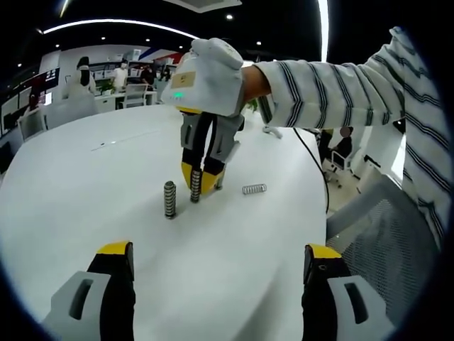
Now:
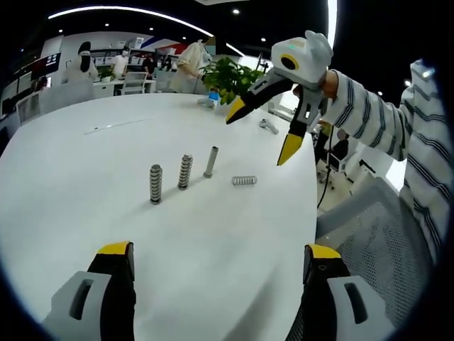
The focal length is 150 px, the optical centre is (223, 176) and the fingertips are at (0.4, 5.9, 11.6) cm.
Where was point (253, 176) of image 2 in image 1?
[262, 184]
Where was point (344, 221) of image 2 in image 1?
[353, 220]
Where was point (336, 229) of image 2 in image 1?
[346, 228]
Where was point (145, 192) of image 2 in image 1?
[159, 208]
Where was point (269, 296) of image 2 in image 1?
[274, 299]
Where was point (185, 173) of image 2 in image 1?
[197, 187]
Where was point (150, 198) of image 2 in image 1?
[165, 213]
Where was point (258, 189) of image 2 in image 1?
[267, 196]
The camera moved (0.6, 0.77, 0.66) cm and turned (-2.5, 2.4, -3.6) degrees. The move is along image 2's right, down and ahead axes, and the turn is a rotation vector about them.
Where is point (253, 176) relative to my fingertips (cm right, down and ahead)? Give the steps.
Match in image 1: (262, 184)
Lens distortion: small
Without the rotation = (262, 184) rotated by (2.5, -2.4, 3.6) degrees = (255, 180)
Disparity in y = 180 - 176 = 4 px, too small to triangulate
Depth ≈ 29.9 cm
Right of the camera ≈ 6.1 cm
Down from the camera ≈ -0.1 cm
From the fingertips = (right, down, depth) - fingertips = (6.1, -0.1, 29.9) - (0.4, 5.9, 11.6) = (5.7, -6.0, 18.3) cm
If I closed now, would that point be between the fingertips? no
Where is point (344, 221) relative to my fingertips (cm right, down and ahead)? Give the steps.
Match in image 1: (353, 220)
Lens distortion: too large to triangulate
Depth ≈ 21.1 cm
Right of the camera ≈ 23.5 cm
Down from the camera ≈ 8.6 cm
From the fingertips = (right, down, depth) - fingertips = (23.5, 8.6, 21.1) - (0.4, 5.9, 11.6) = (23.1, 2.7, 9.5) cm
If I closed now, would that point be between the fingertips? no
